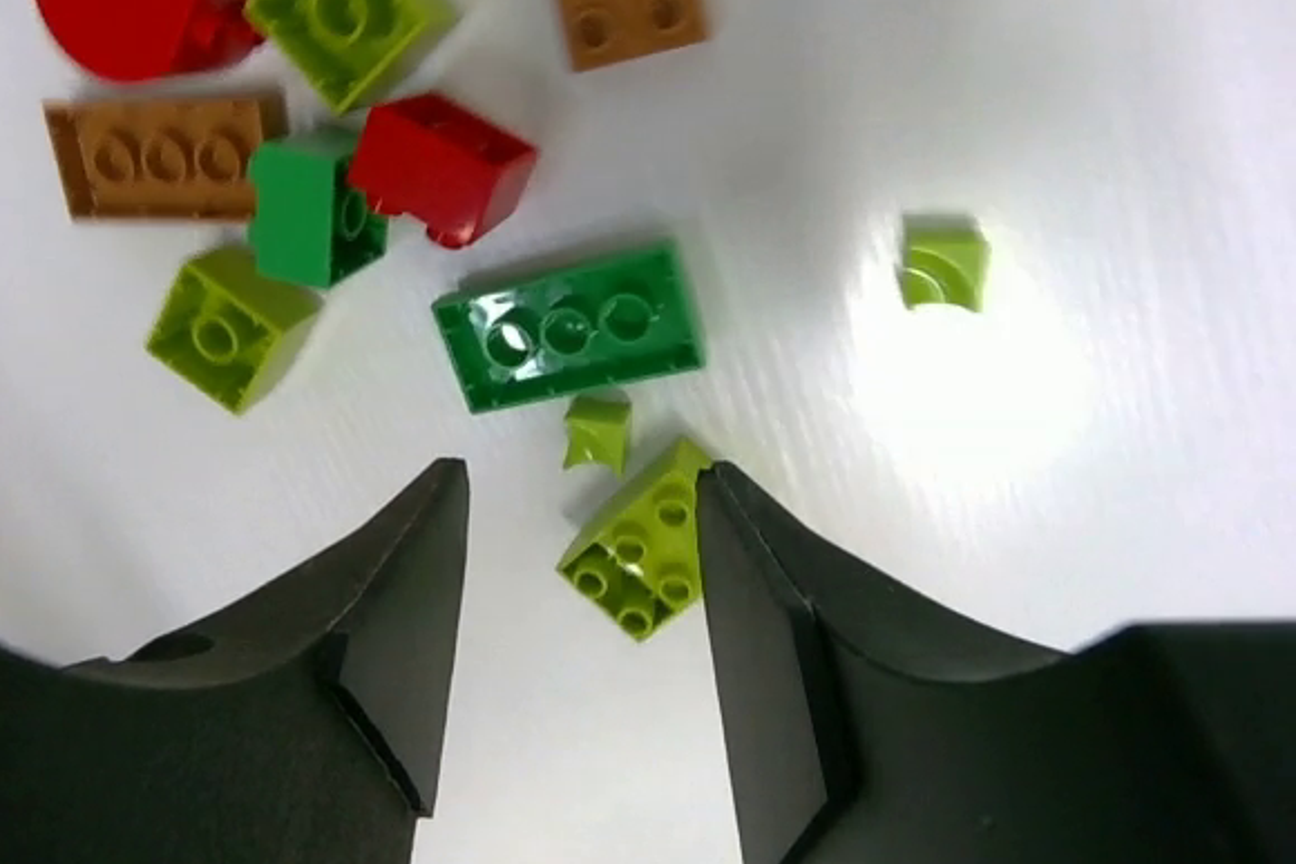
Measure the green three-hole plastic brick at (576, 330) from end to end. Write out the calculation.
Actual size ≈ 6.3 cm
Edge pixels: (452, 361), (691, 302)
Size in the image = sqrt((691 - 452)^2 + (361 - 302)^2) = 246 px
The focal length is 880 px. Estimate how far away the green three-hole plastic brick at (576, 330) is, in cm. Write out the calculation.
Distance = focal length * actual size / size in the image = 880 * 6.3 / 246 = 22.5 cm
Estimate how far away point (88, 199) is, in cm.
23.8
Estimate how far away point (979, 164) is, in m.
0.192
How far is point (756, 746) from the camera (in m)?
0.097
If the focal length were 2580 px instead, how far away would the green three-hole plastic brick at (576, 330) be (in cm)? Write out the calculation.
Distance = focal length * actual size / size in the image = 2580 * 6.3 / 246 = 66.1 cm
